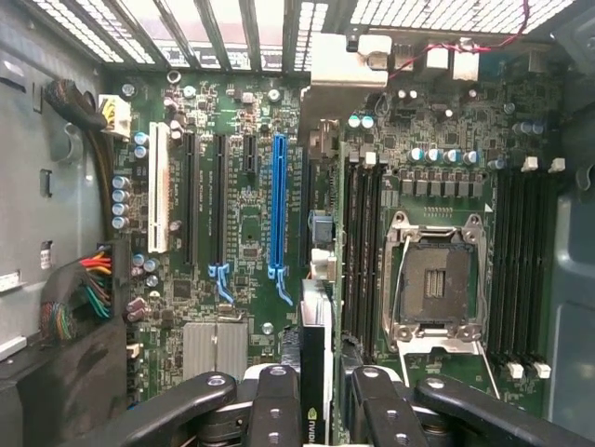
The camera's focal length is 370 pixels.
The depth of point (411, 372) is 272 millimetres.
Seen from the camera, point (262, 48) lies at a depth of 216 millimetres.
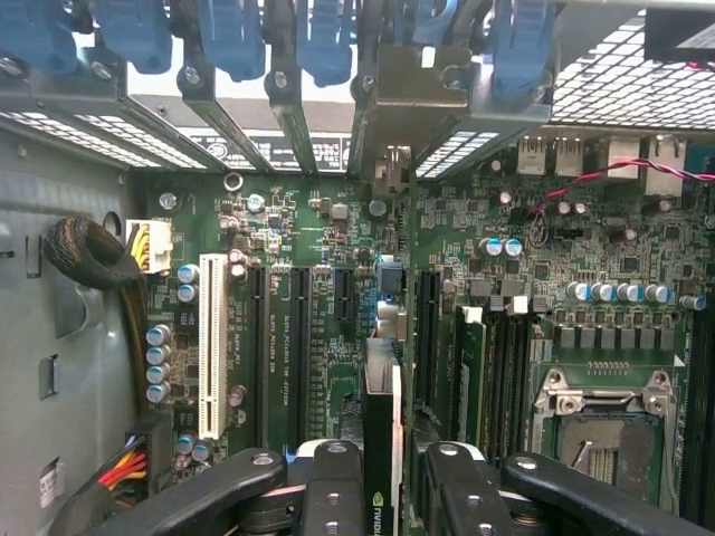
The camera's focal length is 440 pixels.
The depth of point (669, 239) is 221 millimetres.
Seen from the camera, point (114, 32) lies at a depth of 88 millimetres.
